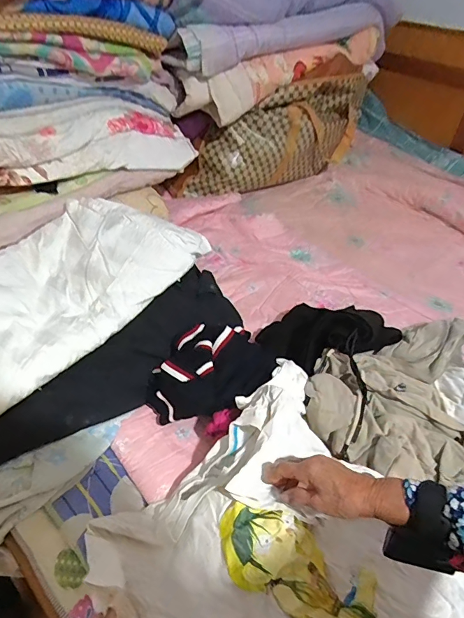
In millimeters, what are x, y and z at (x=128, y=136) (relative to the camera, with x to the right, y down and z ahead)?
(-244, -385, 982)

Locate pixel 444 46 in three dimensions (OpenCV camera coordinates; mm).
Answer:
(661, -806, 1456)

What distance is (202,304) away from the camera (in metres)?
0.790

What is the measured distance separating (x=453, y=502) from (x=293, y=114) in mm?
1136

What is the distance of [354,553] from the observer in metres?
0.504

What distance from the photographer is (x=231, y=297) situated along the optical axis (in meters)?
0.973

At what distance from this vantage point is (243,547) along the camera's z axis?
18.49 inches

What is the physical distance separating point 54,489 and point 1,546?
152mm

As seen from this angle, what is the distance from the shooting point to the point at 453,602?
1.594 feet

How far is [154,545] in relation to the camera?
50.6 centimetres

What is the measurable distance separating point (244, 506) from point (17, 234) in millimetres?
714

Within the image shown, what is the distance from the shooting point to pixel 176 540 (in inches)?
19.97

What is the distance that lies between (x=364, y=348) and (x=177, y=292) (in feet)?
1.195

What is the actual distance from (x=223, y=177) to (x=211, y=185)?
0.045 metres

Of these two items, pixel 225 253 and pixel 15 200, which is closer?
pixel 15 200

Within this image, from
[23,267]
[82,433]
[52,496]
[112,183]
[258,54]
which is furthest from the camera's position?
[258,54]

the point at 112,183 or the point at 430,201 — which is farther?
the point at 430,201

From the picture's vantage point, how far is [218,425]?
0.620 m

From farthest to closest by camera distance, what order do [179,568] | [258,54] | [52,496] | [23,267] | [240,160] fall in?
[240,160] > [258,54] > [23,267] > [52,496] > [179,568]

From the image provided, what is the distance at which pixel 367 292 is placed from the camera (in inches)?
38.71

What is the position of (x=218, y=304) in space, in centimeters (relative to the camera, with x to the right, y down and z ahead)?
(-3.1, -0.3, 81.8)

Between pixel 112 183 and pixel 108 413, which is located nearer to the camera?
pixel 108 413

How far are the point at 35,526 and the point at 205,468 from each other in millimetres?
270
